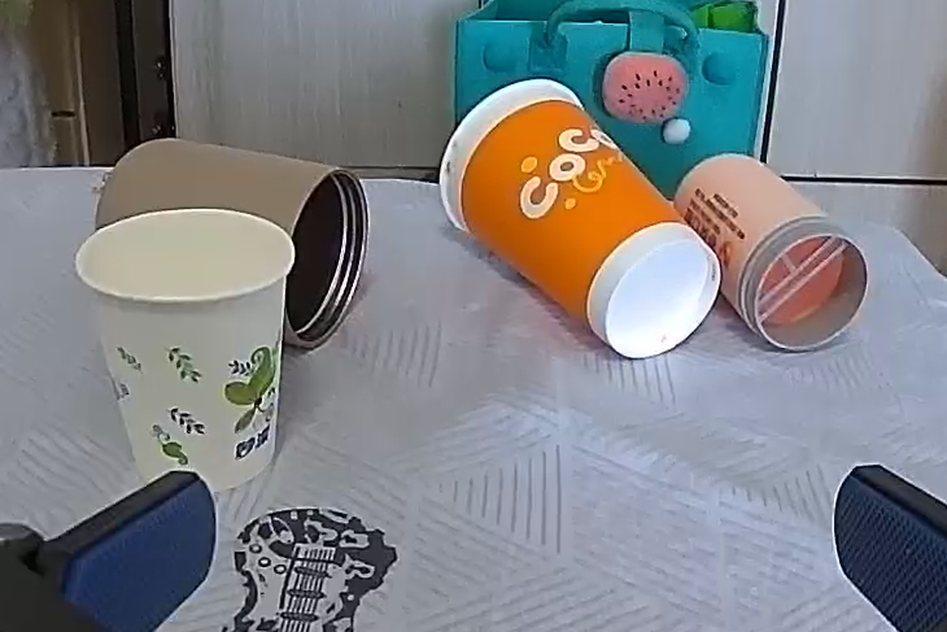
> How wide must the gripper open to fit around the orange cup at (576, 210)? Report lengths in cm.
approximately 7.0 cm
> Identify whichever of the orange cup at (576, 210) and the table at (640, 523) lies farther from the camera.
the orange cup
> Taking depth into account, what's the distance between the table at (640, 523) and the orange cup at (576, 210)? Report lengths in cm.
approximately 14.6 cm
> need distance the pink cup at (769, 249) to the white cup at (193, 340)
Report lengths in cm.
approximately 24.0 cm
> The pink cup at (769, 249) less wide than 2 cm? Write 1 for yes and 0 for no.
0
> Of the two, the pink cup at (769, 249) and the white cup at (193, 340), which one is farther back?
the pink cup
